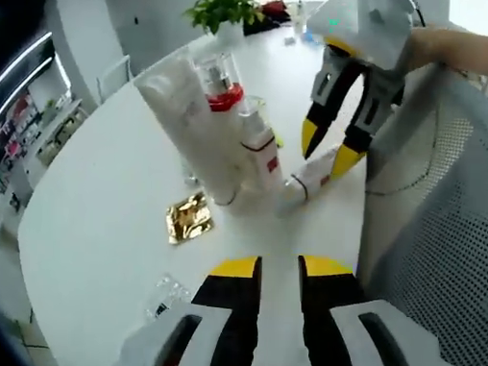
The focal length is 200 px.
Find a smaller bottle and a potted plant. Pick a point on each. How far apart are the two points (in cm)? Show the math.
Smaller bottle: pixel (262, 172), depth: about 21.0 cm
Potted plant: pixel (228, 5), depth: about 68.6 cm
Gap in the image plane: about 77.1 cm
Depth gap = 68.6 - 21.0 = 47.6 cm
Total distance = sqrt(gap in the image plane^2 + depth gap^2) = sqrt(77.1^2 + 47.6^2) = 90.6 cm
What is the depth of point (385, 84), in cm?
14.7
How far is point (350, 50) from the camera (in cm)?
12.0
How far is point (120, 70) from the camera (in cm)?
90.9
